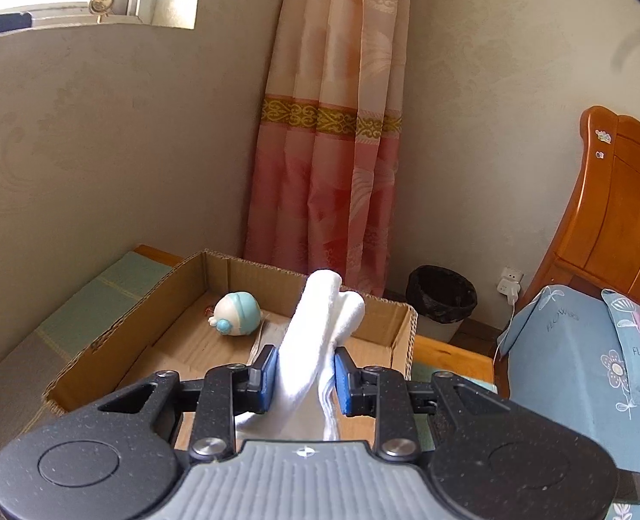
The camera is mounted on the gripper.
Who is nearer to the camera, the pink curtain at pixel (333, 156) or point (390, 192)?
The pink curtain at pixel (333, 156) is closest.
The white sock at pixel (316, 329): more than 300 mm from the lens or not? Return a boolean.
false
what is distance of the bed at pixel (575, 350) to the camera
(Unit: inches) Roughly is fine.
That's 22 in.
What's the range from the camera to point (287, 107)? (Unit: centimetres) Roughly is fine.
68 cm.
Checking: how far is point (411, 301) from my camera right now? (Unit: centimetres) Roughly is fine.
I'd say 102 cm.
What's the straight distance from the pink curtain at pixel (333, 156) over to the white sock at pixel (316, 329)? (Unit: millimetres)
The distance is about 621 mm.
